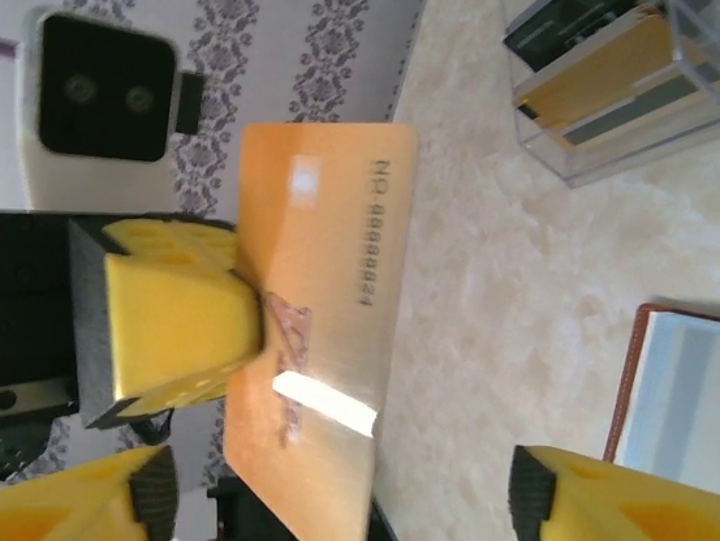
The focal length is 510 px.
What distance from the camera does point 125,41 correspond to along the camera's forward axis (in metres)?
0.157

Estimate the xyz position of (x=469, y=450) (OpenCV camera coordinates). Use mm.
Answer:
(81, 134, 381)

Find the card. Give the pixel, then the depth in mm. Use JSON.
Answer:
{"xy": [322, 287], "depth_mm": 98}

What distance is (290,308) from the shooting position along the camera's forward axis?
106mm

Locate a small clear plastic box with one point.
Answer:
[615, 69]

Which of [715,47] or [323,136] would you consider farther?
[715,47]

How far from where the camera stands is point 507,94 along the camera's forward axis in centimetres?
41.5

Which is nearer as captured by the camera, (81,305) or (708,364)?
(81,305)

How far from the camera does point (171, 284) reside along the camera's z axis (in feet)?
0.373

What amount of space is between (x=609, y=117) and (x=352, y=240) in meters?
0.246

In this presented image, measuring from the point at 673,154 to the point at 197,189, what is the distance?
1.749ft

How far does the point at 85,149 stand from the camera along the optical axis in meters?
0.160

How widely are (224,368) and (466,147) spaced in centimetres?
38.5

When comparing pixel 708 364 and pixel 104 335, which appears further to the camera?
pixel 708 364

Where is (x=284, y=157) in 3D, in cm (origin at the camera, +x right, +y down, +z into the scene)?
(-1.6, -2.3, 10.5)

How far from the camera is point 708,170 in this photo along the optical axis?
0.255 meters

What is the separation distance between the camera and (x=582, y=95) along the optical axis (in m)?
0.281

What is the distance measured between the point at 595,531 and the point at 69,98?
170mm

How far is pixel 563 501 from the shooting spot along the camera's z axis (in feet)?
0.250
